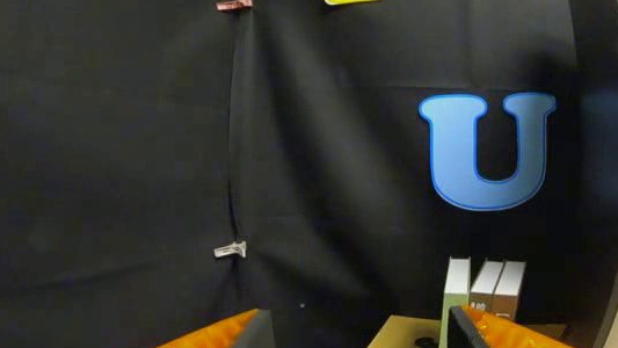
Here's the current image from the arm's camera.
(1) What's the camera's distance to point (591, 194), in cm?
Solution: 54.8 centimetres.
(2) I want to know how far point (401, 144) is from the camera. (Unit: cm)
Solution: 91.0 centimetres.
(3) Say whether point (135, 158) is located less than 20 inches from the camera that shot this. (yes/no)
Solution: No.
